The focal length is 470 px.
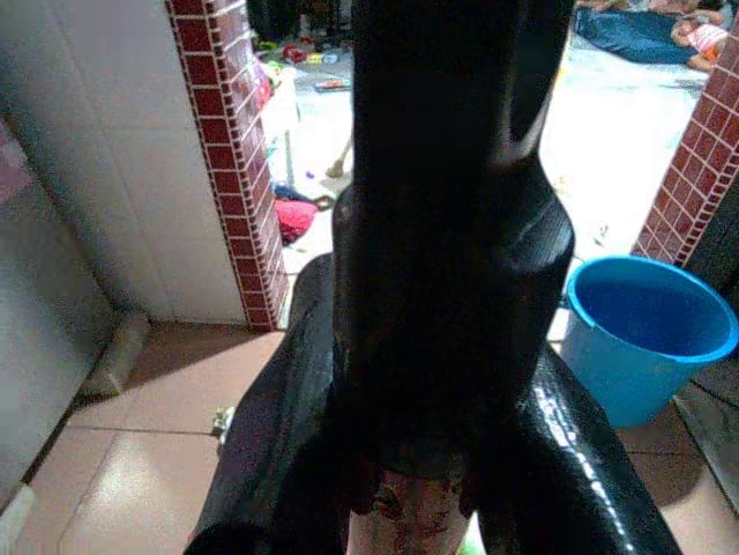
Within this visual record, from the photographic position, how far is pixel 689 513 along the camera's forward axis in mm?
803

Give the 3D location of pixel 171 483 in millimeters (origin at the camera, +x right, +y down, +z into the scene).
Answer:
(-360, 372, 836)

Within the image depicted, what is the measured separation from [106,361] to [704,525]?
1139 millimetres

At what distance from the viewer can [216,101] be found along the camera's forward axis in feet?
2.485

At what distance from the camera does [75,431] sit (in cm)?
91.0

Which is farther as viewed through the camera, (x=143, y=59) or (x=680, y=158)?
(x=680, y=158)

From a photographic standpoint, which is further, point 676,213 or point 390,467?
point 676,213

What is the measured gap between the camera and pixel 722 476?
83.3 cm

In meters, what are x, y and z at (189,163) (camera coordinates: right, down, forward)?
(-0.327, -0.200, 0.838)

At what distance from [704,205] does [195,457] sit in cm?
106.3

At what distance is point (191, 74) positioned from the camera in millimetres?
730

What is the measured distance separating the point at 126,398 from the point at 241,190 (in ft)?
1.637

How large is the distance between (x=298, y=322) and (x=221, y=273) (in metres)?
0.988

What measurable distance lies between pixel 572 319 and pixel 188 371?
788 mm

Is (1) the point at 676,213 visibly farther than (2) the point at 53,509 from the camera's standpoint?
Yes

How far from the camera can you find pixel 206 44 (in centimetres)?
69.9

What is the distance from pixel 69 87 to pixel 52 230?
0.245 m

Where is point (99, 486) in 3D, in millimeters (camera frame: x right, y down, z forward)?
(-487, 376, 834)

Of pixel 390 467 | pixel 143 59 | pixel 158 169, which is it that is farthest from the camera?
pixel 158 169

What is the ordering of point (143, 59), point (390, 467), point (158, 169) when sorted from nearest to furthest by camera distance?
point (390, 467) → point (143, 59) → point (158, 169)

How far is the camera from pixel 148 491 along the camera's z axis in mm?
827

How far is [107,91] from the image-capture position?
0.762 m

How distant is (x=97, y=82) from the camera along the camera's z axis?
75.3cm
